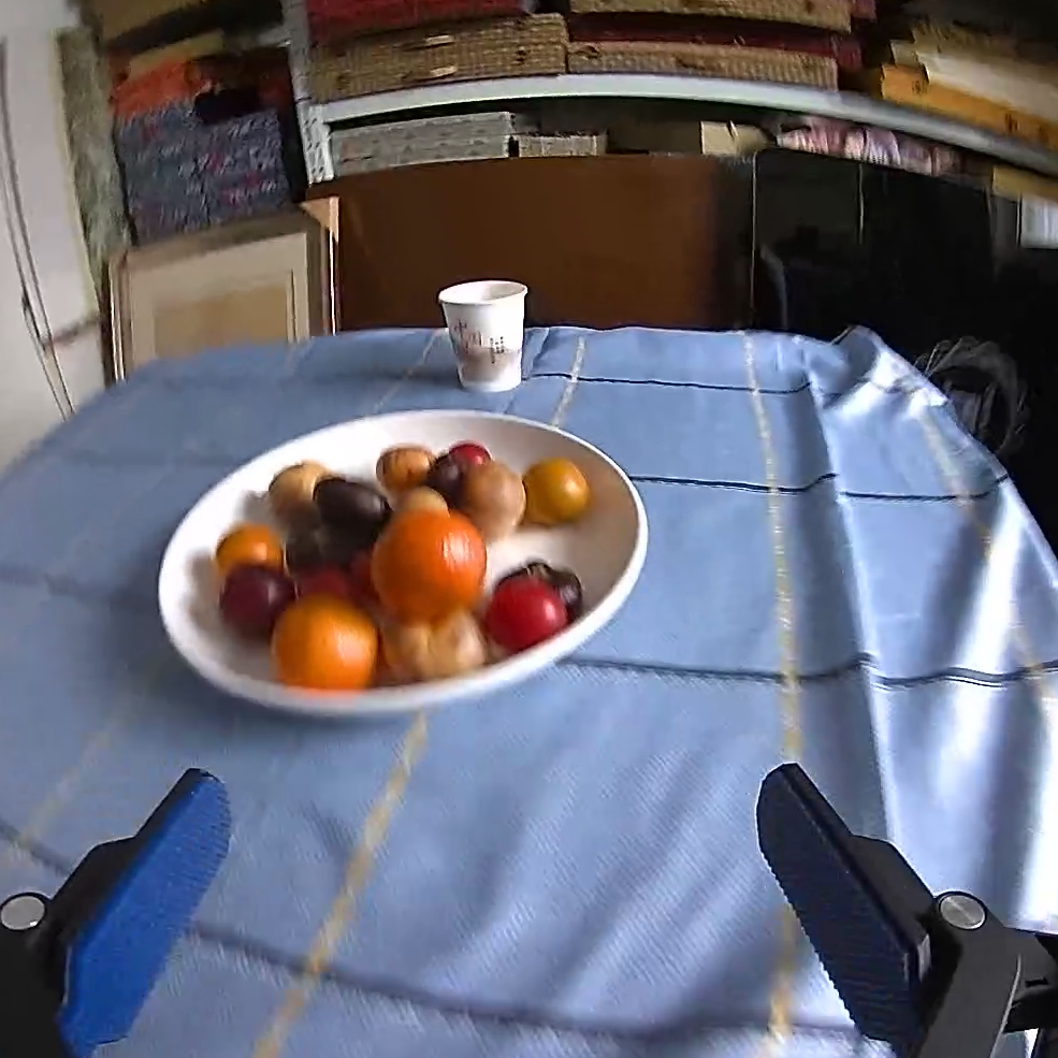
1. The white bowl at pixel [602, 546] is fixed. To meet it, should the paper cup go farther from the camera or closer to the camera? Reply with one of those two words.
Closer
2. Up or down in the image: which way must the paper cup move to reach the white bowl at pixel [602, 546]?
Down
3. Considering only width, is the paper cup too wide to pass between fingers opened to 0.09 m?
No
